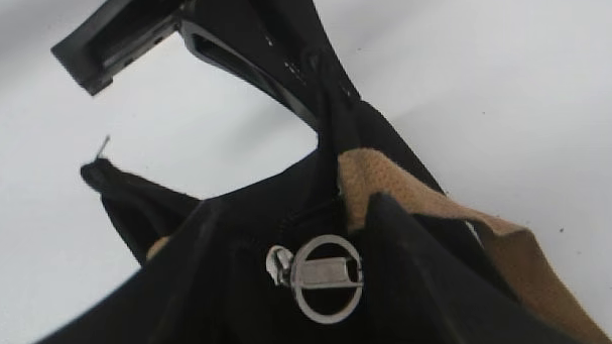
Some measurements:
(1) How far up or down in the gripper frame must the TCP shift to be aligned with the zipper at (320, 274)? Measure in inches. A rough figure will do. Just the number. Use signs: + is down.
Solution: 1
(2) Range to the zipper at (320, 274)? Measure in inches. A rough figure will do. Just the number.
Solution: 6
